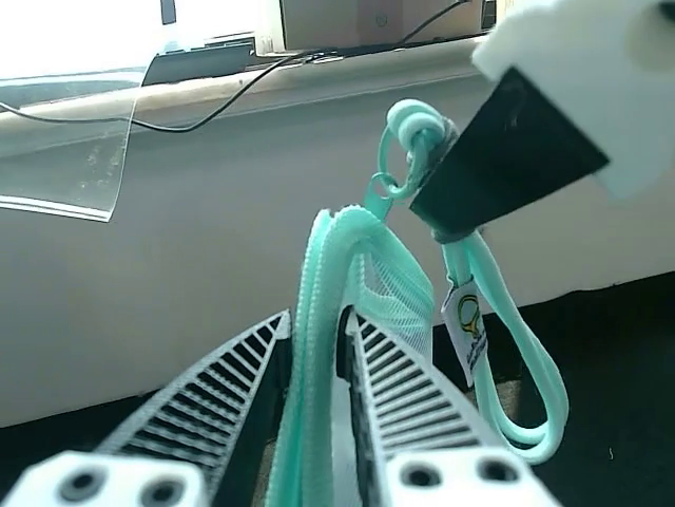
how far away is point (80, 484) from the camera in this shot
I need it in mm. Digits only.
69
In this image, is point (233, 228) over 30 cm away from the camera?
yep
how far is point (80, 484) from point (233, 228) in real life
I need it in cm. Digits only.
32
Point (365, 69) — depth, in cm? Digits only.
35
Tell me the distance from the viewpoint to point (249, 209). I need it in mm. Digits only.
377
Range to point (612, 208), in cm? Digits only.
42
